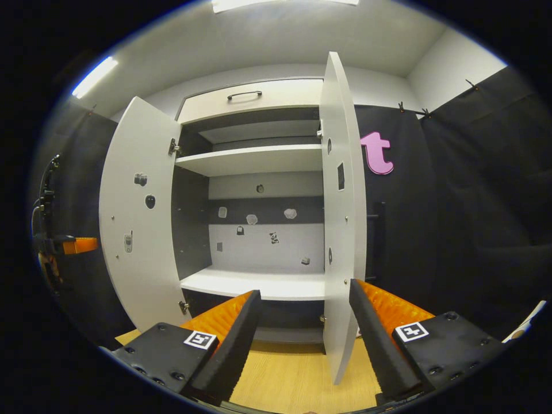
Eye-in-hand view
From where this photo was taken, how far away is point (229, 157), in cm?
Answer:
25.4 cm from the camera.
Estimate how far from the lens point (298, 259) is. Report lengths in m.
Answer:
The depth is 0.353 m.
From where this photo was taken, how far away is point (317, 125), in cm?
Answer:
Estimated at 29.6 cm.
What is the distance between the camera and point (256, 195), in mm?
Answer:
374 mm or so.
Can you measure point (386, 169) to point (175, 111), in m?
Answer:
Around 0.659 m, point to point.
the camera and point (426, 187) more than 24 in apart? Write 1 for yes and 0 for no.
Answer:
0
